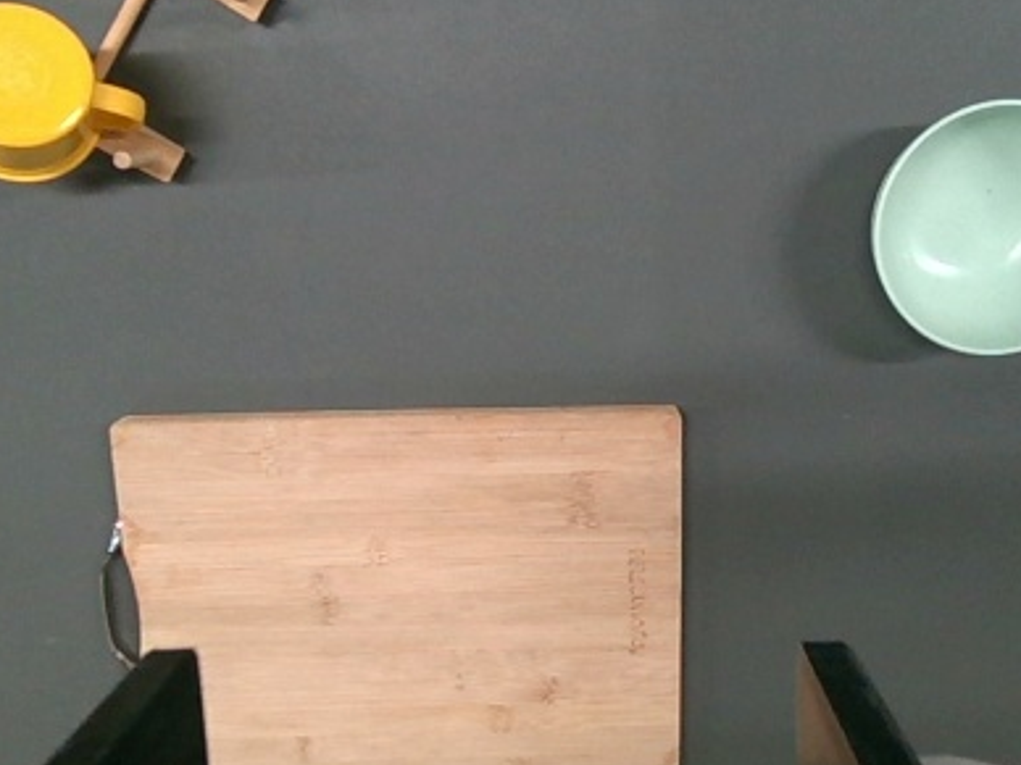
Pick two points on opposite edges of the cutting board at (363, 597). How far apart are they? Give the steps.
Physical size ~ 32.4 cm
Endpoints: (138, 602), (680, 592)
Size in the image = sqrt((680 - 138)**2 + (602 - 592)**2) = 542 px
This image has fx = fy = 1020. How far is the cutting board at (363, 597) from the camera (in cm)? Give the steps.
Distance from the camera = focal length * physical size / size in the image = 1020 * 32.4 / 542 = 61.0 cm
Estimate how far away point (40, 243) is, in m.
0.575
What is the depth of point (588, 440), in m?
0.591
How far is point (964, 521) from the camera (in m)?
0.621
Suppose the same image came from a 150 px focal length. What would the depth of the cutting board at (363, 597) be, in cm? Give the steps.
Distance from the camera = focal length * physical size / size in the image = 150 * 32.4 / 542 = 9.0 cm
